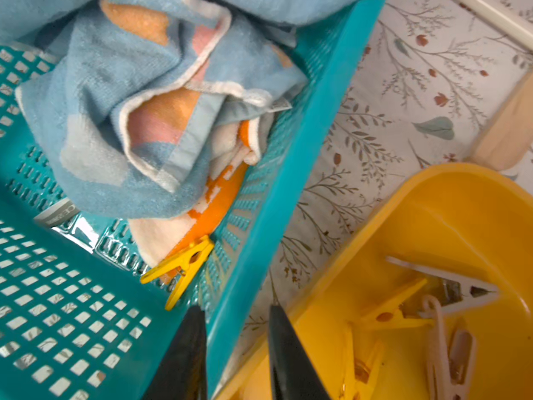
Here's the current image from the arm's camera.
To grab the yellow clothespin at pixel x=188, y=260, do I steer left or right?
left
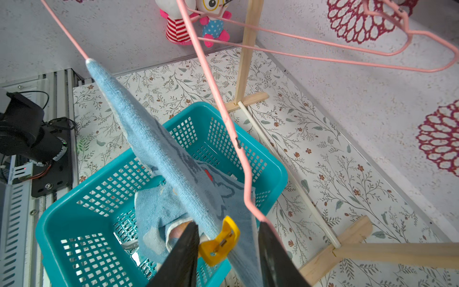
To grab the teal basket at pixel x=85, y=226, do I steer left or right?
left
